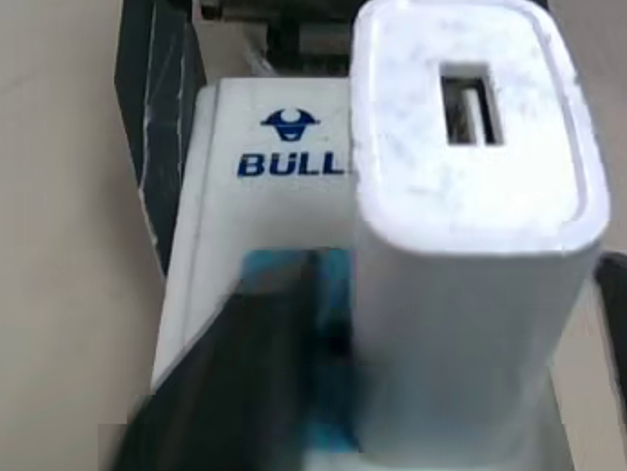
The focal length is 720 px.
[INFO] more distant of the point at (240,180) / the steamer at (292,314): not in view
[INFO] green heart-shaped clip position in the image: not in frame
